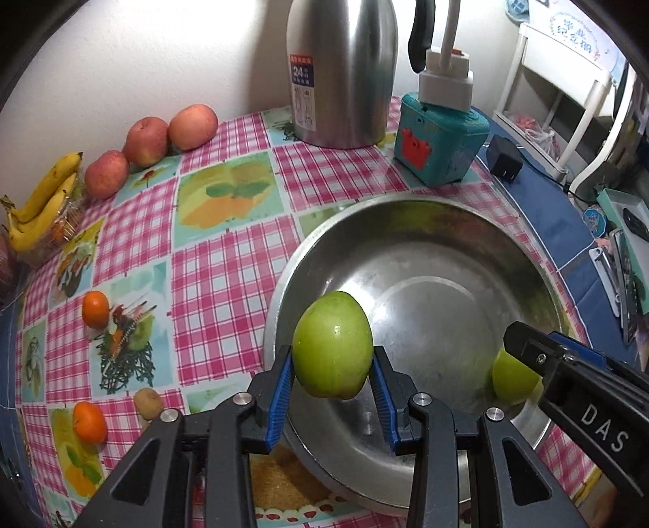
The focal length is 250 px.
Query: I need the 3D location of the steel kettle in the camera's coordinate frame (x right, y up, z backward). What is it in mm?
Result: 23, 203, -210
